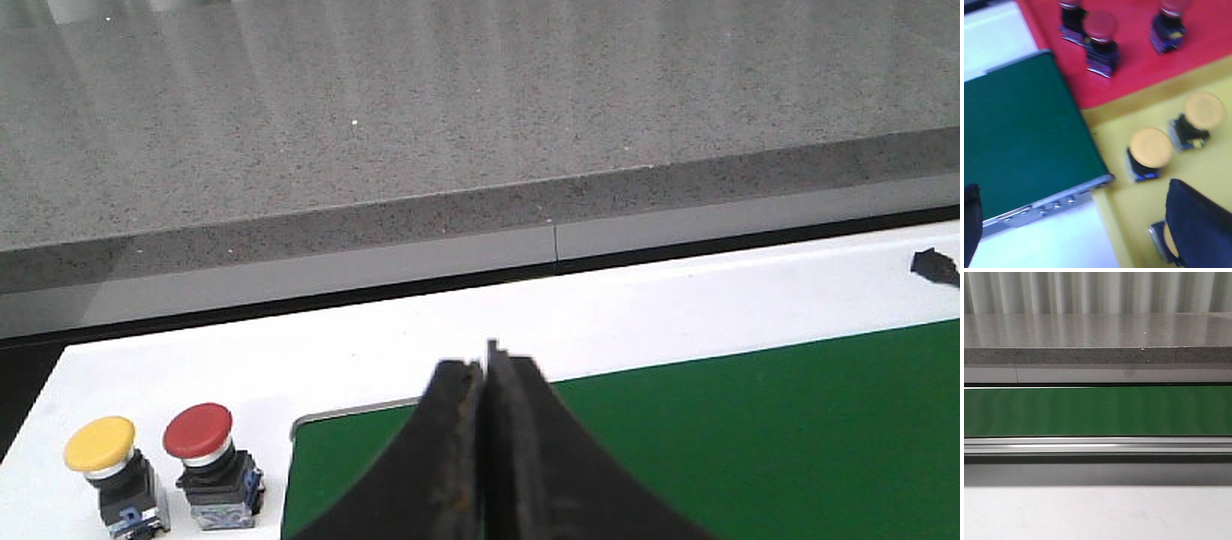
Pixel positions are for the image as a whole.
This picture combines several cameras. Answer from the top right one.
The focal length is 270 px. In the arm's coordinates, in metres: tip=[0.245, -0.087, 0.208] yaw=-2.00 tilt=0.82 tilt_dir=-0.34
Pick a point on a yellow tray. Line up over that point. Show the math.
Yellow tray: pixel (1229, 162)
Where the gripper would land: (1096, 239)
Gap right in the image ≈ 0.155 m
Gap up in the image ≈ 0.080 m
Image right, in the arm's axes = (cos(yaw), sin(yaw)) = (cos(-2.00), sin(-2.00)) = (-0.416, -0.909)
Image up, in the arm's axes = (-sin(yaw), cos(yaw)) = (0.909, -0.416)
Move = gap right · image right + gap up · image up = 0.155 · (-0.416, -0.909) + 0.080 · (0.909, -0.416) = (0.008, -0.174) m
Goal = tip + move = (0.245, -0.087) + (0.008, -0.174) = (0.253, -0.261) m
Distance to move = √(0.008² + (-0.174)²) = 0.174 m
Lined up already (within 0.02 m)? 0.174 ≥ 0.02, so no
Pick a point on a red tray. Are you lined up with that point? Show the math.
Red tray: pixel (1219, 38)
Where the gripper would land: (1096, 239)
Gap right in the image ≈ 0.180 m
Gap up in the image ≈ 0.251 m
Image right, in the arm's axes = (cos(yaw), sin(yaw)) = (cos(-2.00), sin(-2.00)) = (-0.416, -0.909)
Image up, in the arm's axes = (-sin(yaw), cos(yaw)) = (0.909, -0.416)
Move = gap right · image right + gap up · image up = 0.180 · (-0.416, -0.909) + 0.251 · (0.909, -0.416) = (0.153, -0.268) m
Goal = tip + move = (0.245, -0.087) + (0.153, -0.268) = (0.398, -0.355) m
Distance to move = √(0.153² + (-0.268)²) = 0.309 m
Lined up (within 0.02 m)? 0.309 ≥ 0.02, so no
